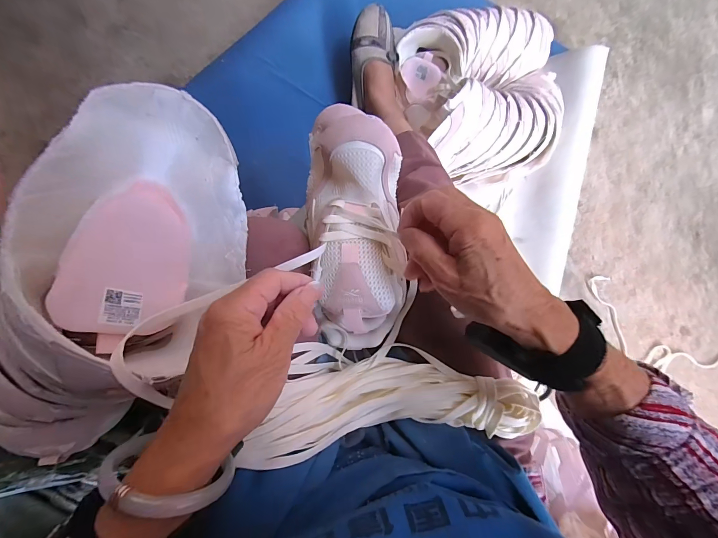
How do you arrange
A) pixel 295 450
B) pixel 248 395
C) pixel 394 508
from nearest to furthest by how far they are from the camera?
pixel 248 395 < pixel 394 508 < pixel 295 450

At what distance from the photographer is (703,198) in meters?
0.94

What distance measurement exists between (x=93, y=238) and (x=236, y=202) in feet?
0.32

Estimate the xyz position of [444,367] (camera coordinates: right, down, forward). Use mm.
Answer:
(85, 98, 323)

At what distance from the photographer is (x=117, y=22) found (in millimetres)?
635

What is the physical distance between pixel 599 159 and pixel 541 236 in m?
0.33

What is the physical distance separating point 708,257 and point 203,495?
1317 mm

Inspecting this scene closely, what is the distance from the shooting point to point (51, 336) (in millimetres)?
178

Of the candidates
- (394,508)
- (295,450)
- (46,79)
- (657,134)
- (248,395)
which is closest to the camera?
(248,395)

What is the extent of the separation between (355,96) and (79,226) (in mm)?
542

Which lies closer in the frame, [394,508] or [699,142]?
[394,508]

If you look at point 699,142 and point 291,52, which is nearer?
point 291,52

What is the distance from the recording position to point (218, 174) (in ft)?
0.84

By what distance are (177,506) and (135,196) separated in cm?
20.5

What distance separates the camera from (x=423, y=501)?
0.24m

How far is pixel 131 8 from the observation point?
0.64 m

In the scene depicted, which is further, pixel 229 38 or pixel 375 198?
pixel 229 38

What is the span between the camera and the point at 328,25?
2.151 ft

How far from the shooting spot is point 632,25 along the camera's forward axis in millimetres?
907

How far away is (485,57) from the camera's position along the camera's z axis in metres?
0.63

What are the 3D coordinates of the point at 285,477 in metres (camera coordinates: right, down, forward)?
(-0.062, 0.175, 0.274)

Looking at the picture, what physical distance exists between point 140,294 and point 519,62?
2.512ft

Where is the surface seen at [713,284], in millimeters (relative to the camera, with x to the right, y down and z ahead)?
(986, 42, 908)
